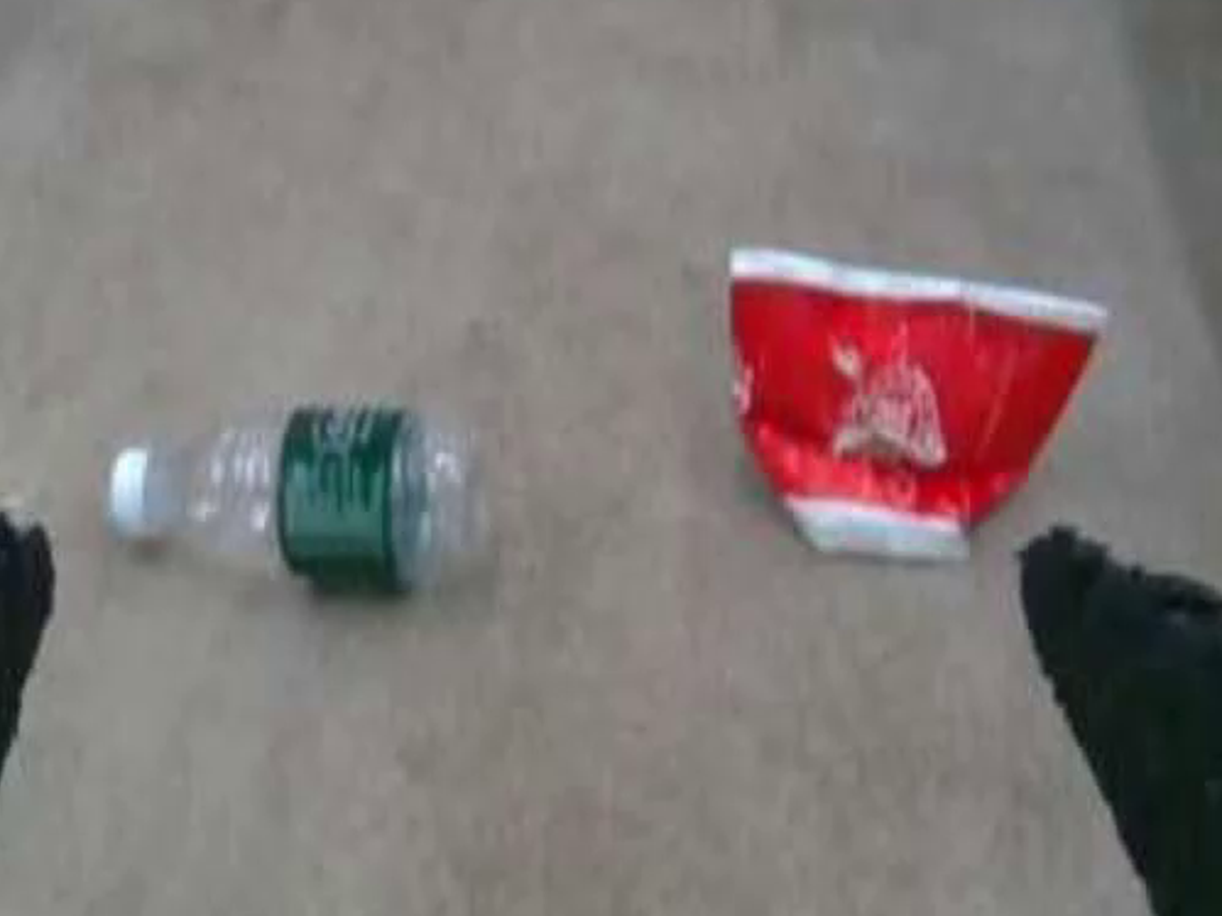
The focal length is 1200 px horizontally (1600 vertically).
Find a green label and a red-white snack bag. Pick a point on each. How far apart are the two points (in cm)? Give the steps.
Green label: at (339, 542), depth ~ 52.4 cm
Red-white snack bag: at (902, 395), depth ~ 52.7 cm
Difference across the image ~ 25.2 cm
Depth difference = 52.7 - 52.4 = 0.3 cm
Straight-line distance = sqrt(difference across the image**2 + depth difference**2) = sqrt(25.2**2 + 0.3**2) = 25.2 cm
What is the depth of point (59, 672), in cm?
54.6
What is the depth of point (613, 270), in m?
0.689
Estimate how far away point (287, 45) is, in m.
0.868
